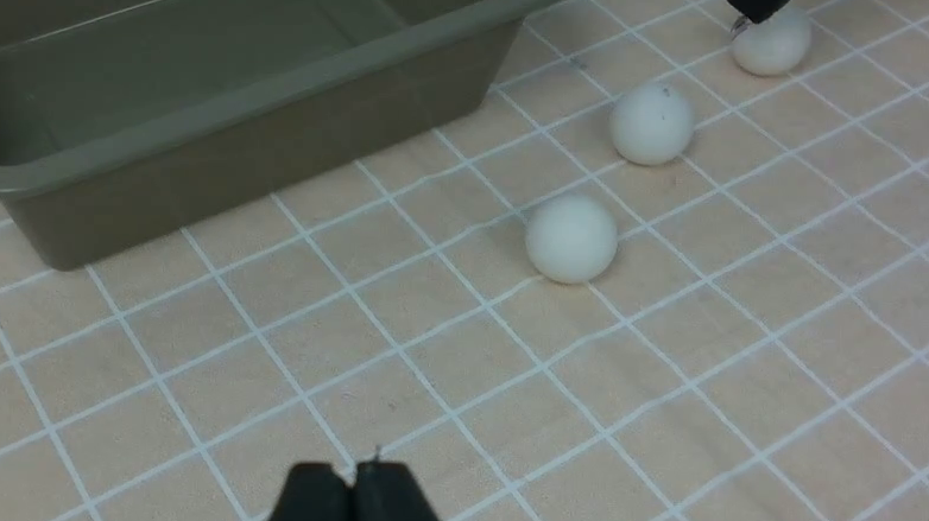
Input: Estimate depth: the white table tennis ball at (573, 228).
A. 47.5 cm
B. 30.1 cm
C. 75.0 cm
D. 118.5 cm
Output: A
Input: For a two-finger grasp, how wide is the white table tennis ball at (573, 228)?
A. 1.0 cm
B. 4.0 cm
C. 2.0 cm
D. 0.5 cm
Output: B
